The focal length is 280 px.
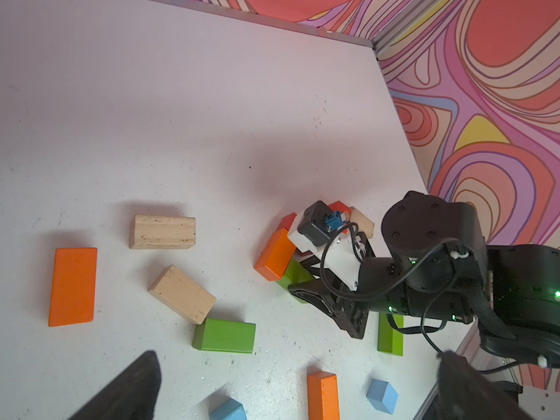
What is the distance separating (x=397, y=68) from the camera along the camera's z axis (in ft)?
2.466

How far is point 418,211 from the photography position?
22.9 centimetres

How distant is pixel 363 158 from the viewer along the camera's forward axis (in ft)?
1.865

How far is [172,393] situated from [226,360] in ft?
0.198

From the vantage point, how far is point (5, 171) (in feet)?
0.866

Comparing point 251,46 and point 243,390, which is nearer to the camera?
point 243,390

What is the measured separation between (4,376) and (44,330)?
3.5cm

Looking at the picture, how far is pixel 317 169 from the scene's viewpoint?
486mm

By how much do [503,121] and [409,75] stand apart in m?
0.256

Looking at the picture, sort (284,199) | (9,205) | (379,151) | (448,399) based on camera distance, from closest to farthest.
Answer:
(448,399) → (9,205) → (284,199) → (379,151)

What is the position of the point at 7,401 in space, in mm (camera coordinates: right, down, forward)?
(-212, 140, 230)

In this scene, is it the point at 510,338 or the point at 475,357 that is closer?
the point at 510,338

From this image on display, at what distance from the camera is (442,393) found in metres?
0.088

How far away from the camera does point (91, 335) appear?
266 mm

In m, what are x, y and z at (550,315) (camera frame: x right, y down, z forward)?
(0.204, 0.075, 0.199)

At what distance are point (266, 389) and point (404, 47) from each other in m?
0.803

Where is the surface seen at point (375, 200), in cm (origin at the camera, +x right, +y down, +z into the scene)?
(19.6, -1.8, 55.7)

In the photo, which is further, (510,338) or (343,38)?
(343,38)

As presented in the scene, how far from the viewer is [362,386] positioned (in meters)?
0.420

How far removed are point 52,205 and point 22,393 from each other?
0.484 ft

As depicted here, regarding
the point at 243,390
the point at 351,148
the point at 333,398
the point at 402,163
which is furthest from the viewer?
the point at 402,163

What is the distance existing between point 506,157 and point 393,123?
257 mm

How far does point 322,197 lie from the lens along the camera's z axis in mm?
475
